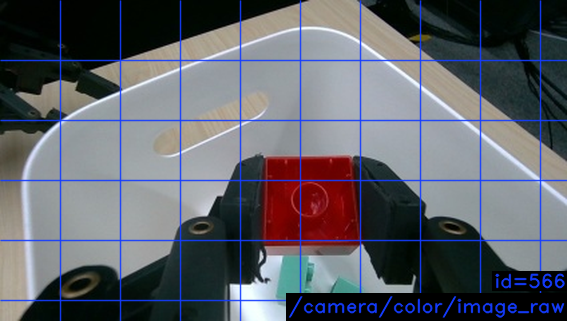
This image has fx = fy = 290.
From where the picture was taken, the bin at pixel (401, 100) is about 160 mm away.
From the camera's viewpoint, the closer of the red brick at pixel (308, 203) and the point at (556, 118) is the red brick at pixel (308, 203).
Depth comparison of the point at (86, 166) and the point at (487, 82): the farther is the point at (487, 82).
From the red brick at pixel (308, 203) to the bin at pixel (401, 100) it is 97 mm.
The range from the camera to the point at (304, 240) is 92 mm.
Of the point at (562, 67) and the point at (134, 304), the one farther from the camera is the point at (562, 67).
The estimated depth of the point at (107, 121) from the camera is 152 mm.
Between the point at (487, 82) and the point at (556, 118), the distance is 282 mm.
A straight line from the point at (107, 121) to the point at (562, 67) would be 1798 mm long.
